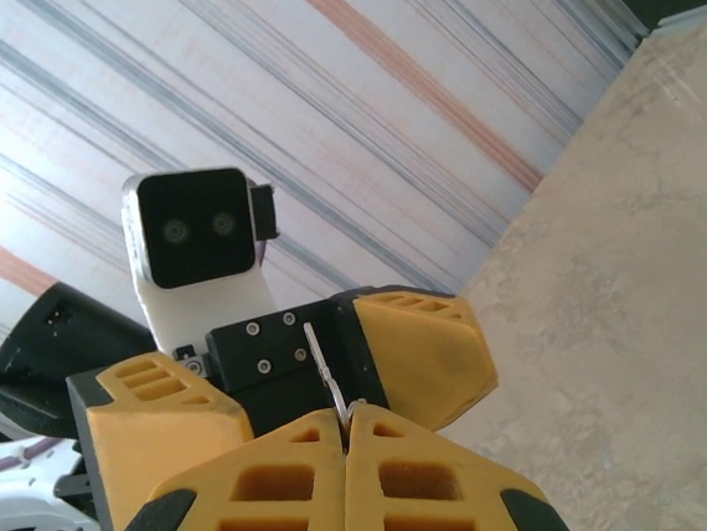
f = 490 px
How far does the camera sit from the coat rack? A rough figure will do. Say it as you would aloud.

Not in frame.

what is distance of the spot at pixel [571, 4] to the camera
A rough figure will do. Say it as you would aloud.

Seventy centimetres.

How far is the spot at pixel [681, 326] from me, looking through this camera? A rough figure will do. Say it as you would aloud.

Forty centimetres.

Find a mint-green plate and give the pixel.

Not found.

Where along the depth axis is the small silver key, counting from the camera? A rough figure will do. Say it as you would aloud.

Nineteen centimetres.

